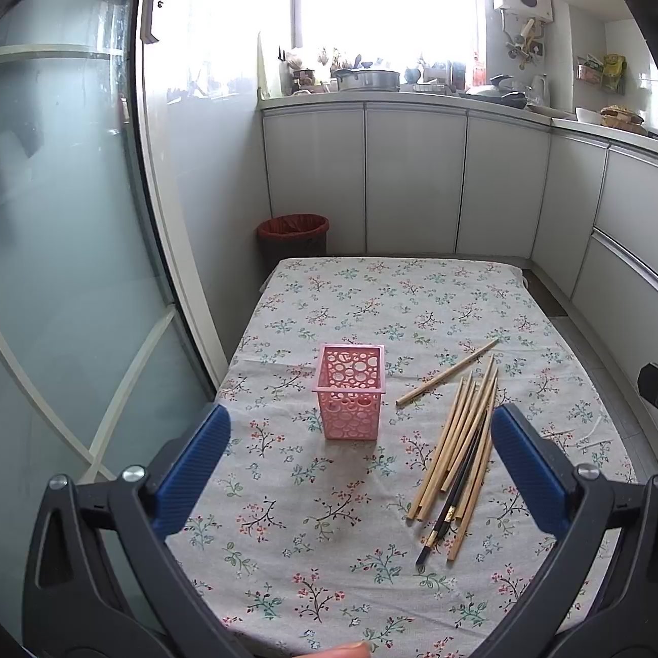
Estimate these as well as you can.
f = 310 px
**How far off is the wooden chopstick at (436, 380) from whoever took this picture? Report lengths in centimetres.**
44.7 cm

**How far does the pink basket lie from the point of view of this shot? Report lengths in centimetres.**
31.7 cm

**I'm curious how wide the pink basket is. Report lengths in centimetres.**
7.1 cm

